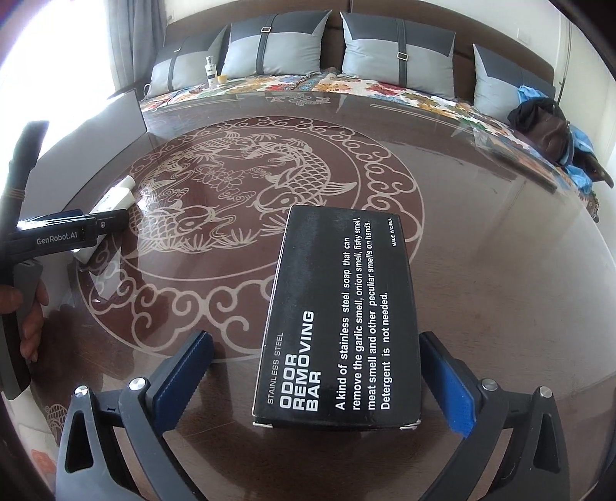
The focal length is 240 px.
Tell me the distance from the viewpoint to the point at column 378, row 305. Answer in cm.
I'd estimate 9.6 cm.
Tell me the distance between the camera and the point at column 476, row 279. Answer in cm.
Somewhere near 13.5 cm.
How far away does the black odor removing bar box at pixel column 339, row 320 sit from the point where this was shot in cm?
About 9.2 cm.
